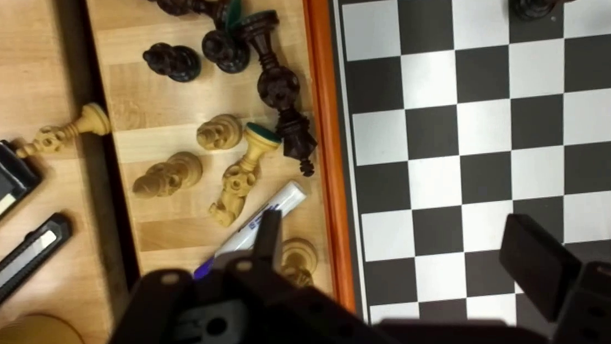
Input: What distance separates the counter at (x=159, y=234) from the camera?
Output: The camera is 35 cm from the counter at (x=159, y=234).
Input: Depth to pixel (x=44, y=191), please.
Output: Somewhere near 35 cm.
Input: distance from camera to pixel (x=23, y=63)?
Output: It's 33 cm away.
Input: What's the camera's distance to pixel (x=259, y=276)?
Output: 11 cm from the camera.
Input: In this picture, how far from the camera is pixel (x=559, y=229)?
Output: 31 cm, roughly.
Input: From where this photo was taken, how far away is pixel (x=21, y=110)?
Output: 34 cm or so.
